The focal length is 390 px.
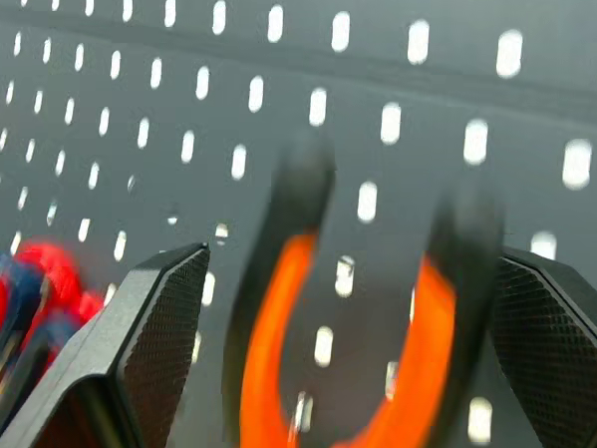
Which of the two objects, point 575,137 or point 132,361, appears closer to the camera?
point 132,361

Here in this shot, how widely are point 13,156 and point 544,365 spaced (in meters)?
0.217

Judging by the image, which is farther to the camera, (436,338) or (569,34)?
(569,34)

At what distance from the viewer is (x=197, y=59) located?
144 millimetres

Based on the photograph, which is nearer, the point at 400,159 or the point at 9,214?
the point at 400,159

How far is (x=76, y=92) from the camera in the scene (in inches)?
6.53

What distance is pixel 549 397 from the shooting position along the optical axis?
70 millimetres

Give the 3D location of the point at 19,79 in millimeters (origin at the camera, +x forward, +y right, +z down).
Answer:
(179, -130, -67)

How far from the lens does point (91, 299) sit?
15.6cm

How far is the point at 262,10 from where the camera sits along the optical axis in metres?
0.134

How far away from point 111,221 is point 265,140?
74 mm

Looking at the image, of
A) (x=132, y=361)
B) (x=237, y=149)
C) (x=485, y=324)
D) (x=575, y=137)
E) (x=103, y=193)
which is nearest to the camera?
(x=132, y=361)

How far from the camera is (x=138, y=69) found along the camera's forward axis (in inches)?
6.06

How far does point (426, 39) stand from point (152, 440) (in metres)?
0.122

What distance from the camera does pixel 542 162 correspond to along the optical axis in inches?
4.17

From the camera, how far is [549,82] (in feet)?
0.348

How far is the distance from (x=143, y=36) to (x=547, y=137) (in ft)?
0.480

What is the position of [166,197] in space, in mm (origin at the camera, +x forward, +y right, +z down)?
(148, -50, -10)

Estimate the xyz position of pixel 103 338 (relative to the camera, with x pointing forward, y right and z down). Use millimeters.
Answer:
(63, -31, 18)

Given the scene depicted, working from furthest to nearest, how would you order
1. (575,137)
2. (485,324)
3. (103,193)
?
1. (103,193)
2. (575,137)
3. (485,324)

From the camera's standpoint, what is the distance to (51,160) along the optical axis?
0.563ft

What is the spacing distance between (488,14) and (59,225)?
0.179 m
